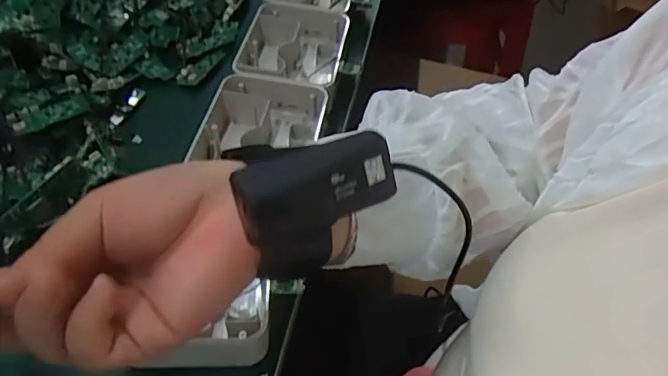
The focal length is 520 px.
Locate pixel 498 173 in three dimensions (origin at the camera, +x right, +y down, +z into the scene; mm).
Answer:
(96, -8, 295)

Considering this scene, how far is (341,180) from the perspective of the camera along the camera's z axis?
213mm

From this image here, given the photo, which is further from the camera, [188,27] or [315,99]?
[188,27]

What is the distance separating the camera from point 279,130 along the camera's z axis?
1.621 feet

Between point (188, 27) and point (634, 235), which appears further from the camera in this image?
point (188, 27)

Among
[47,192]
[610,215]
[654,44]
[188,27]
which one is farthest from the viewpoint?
[188,27]

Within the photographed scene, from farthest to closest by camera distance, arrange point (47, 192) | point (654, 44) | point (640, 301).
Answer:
1. point (47, 192)
2. point (654, 44)
3. point (640, 301)

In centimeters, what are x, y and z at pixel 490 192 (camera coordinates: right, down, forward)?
(9.4, 0.3, 30.5)

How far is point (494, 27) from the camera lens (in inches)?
53.15

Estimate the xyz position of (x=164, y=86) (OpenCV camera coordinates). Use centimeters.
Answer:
(-16.9, -10.1, 52.7)

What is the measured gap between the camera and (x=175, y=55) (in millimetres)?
546

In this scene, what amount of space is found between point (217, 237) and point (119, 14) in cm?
40.2

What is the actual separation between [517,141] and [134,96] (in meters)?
0.366

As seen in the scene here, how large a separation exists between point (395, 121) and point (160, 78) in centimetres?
31.6

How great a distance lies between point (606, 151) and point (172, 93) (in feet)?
1.365

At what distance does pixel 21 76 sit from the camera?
48.7cm

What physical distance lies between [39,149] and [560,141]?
0.401 metres

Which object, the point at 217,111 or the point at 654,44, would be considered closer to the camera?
the point at 654,44

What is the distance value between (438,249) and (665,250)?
4.93 inches

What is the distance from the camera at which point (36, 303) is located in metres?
0.212

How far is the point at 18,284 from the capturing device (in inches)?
8.32

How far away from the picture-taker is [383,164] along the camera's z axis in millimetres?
227

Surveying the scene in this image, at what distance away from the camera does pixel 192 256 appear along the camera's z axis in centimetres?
23.4
